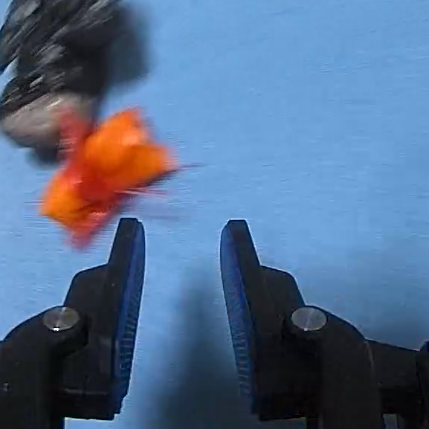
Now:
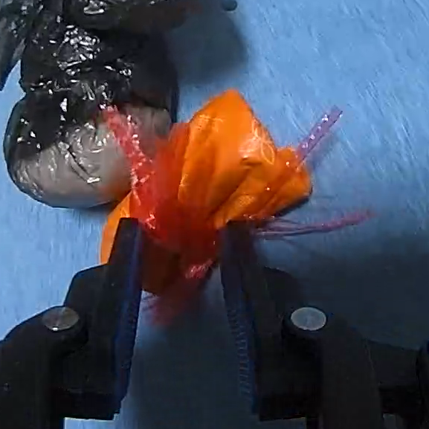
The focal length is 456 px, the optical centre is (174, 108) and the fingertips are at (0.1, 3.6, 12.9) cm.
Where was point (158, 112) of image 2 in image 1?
[91, 97]
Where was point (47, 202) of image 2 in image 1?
[18, 144]
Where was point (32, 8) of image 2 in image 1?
[29, 27]
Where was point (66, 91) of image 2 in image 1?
[40, 74]
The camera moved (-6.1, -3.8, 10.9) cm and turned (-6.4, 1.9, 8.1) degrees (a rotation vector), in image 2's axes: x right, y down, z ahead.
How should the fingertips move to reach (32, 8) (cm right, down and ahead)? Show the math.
Match in image 1: (29, 27)
Lens distortion: too large to triangulate
Depth ≈ 14.9 cm
Right of the camera ≈ -4.9 cm
Down from the camera ≈ -3.5 cm
Offset = (right, down, depth) - fingertips = (-4.9, -3.5, 14.9) - (0.1, 3.6, 12.9) = (-5.0, -7.1, 2.0) cm
Is that point where the fingertips would close? no
